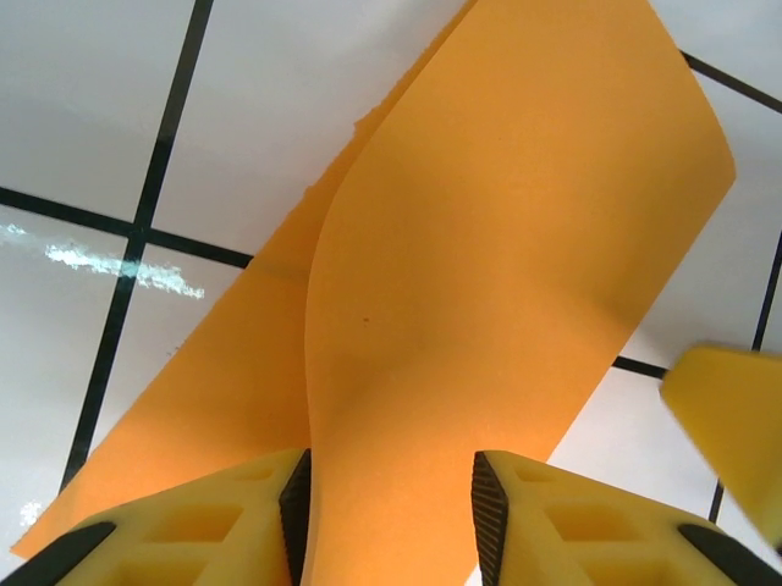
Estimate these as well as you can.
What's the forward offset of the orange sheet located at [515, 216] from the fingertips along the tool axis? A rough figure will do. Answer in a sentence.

The approach-axis offset between the TCP and the orange sheet located at [515, 216] is 7 centimeters.

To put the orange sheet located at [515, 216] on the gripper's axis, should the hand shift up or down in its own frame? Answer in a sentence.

In the gripper frame, pointing straight at the orange sheet located at [515, 216] requires the gripper to move up.

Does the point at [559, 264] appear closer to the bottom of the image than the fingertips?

Nope.

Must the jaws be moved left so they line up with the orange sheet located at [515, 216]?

nope

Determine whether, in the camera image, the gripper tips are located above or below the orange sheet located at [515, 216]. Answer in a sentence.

The gripper tips appear below the orange sheet located at [515, 216] in the camera image.

